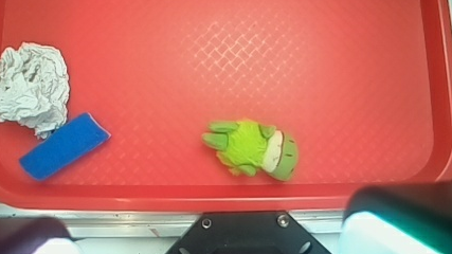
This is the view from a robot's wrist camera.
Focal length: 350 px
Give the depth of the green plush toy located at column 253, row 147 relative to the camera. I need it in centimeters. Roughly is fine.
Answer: 28 centimeters
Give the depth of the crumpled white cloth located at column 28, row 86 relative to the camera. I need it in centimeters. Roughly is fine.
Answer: 28 centimeters
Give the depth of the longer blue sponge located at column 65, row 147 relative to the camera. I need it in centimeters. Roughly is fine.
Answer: 29 centimeters
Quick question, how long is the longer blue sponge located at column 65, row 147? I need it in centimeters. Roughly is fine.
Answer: 7 centimeters
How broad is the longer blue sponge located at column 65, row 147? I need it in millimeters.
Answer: 31 millimeters
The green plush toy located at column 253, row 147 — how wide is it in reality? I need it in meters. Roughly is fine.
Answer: 0.05 meters
